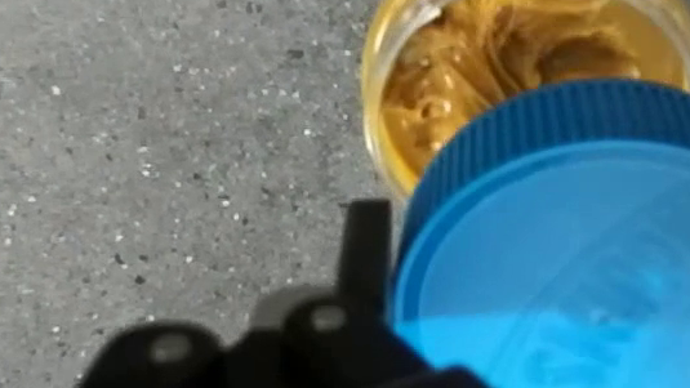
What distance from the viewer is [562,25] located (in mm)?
195

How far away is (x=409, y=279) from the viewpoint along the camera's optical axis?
0.537 ft

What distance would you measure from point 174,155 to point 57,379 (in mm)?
121

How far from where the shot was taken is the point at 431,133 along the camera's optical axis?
20.9 cm

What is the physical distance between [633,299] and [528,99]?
0.128 ft

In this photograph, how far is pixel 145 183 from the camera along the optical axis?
0.35 m

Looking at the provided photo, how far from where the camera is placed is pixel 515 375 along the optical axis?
0.17 meters

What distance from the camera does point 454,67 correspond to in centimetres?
20.2

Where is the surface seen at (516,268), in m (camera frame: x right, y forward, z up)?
(0.030, 0.161, -0.013)

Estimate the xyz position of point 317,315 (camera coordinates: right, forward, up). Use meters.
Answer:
(-0.003, 0.121, -0.015)

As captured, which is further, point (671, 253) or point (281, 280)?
point (281, 280)

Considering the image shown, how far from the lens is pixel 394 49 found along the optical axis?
201 mm

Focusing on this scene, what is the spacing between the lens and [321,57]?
1.047ft

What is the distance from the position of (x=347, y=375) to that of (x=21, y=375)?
1.072 ft

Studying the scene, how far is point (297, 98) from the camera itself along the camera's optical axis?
1.076 ft

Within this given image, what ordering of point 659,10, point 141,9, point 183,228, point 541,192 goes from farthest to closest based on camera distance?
point 183,228
point 141,9
point 659,10
point 541,192

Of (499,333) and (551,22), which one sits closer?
(499,333)

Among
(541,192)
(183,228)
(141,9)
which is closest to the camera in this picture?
(541,192)

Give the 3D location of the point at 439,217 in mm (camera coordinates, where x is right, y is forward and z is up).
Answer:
(16, 160, -4)

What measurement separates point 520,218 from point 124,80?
20.7 cm

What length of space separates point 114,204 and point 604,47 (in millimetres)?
216

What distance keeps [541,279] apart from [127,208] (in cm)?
22.6

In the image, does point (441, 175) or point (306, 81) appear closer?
point (441, 175)
